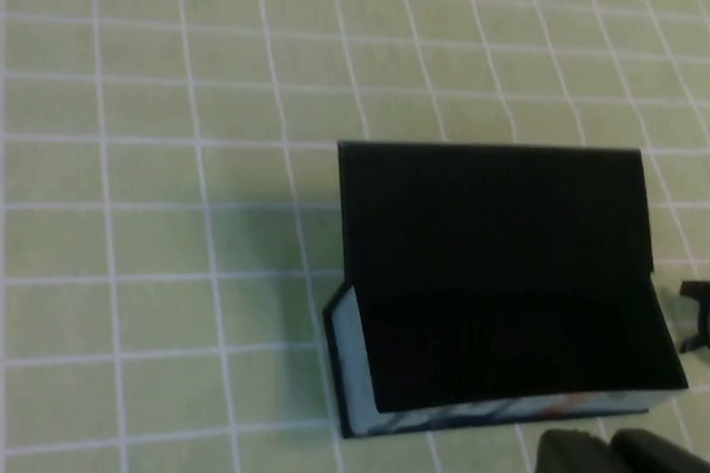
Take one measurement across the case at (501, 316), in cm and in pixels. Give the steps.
Real span ≈ 13.6 cm
Edge pixels: (486, 146), (511, 422)
Apparent span = √((511 − 486)² + (422 − 146)²) = 277 px
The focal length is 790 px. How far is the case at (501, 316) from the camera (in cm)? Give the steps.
Depth = focal length × real span ÷ apparent span = 790 × 13.6 ÷ 277 = 38.8 cm
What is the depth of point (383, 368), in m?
0.343
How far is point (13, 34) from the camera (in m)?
0.410
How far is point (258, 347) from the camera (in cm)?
37.1
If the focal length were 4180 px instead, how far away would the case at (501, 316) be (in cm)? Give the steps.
Depth = focal length × real span ÷ apparent span = 4180 × 13.6 ÷ 277 = 205.2 cm
